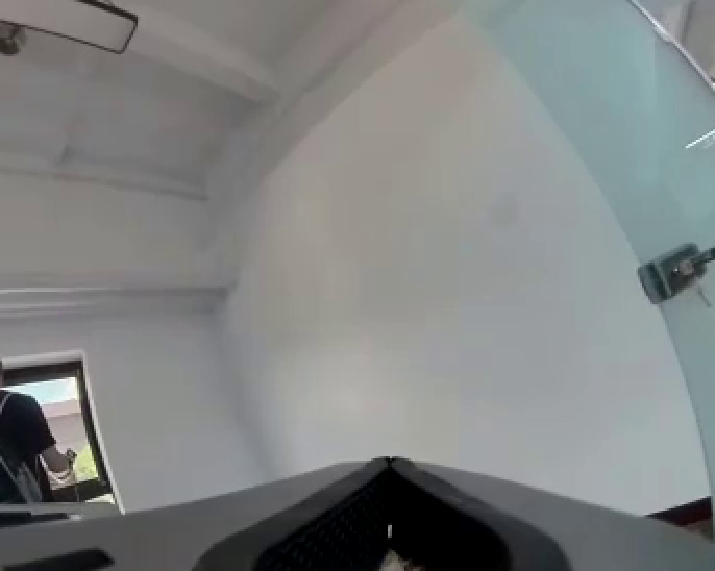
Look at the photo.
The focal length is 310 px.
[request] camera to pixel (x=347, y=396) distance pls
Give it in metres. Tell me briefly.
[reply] 1.62 m.
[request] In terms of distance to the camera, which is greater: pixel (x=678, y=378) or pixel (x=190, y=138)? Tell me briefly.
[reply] That would be pixel (x=190, y=138).
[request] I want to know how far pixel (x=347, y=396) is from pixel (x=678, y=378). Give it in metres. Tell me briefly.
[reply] approx 1.49 m
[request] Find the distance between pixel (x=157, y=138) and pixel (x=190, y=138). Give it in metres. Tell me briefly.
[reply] It comes to 0.27 m.
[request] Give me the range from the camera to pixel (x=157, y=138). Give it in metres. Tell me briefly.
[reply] Around 2.18 m.
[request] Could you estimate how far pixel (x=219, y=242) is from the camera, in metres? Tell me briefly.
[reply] Maybe 2.39 m.
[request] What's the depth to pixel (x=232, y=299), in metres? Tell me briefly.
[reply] It's roughly 2.27 m from the lens.
